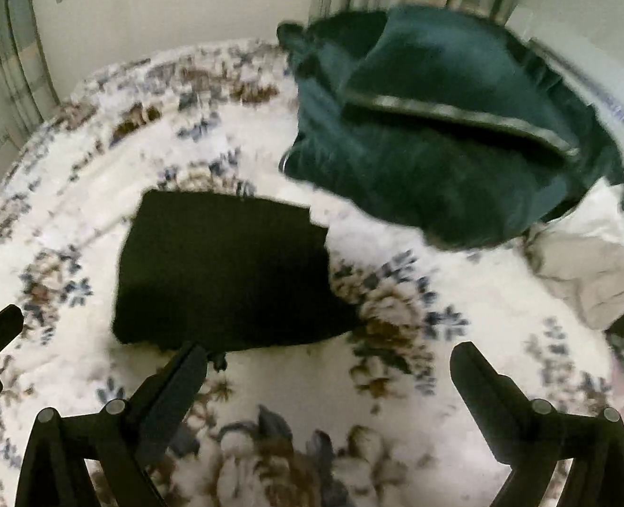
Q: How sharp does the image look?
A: Somewhat soft and grainy
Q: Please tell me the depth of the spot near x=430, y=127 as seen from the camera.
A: Close to 334 mm.
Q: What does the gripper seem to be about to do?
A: Possibly fold or pick up a cloth
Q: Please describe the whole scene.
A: A flat, dark piece of what looks like cloth lies on a pale cover printed with flowers. Behind it is a dark green, velvety bundle with a light trim, and some pale crumpled fabric sits at the right edge. Dark gripper fingers reach in from the bottom of the view.
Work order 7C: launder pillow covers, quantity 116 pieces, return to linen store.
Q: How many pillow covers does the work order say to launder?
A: 116 pieces
